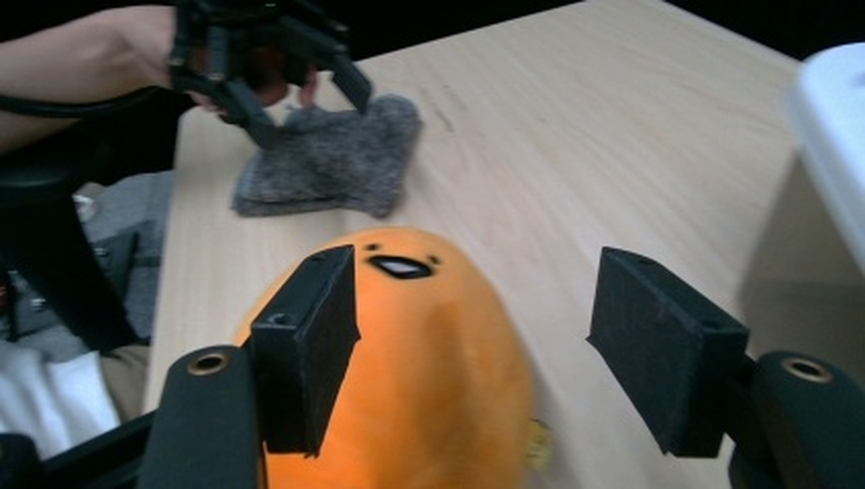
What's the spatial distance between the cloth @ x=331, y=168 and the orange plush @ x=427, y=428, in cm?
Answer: Close to 24.4 cm.
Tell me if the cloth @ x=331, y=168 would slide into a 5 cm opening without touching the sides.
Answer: No
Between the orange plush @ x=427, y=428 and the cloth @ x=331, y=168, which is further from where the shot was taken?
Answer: It would be the cloth.
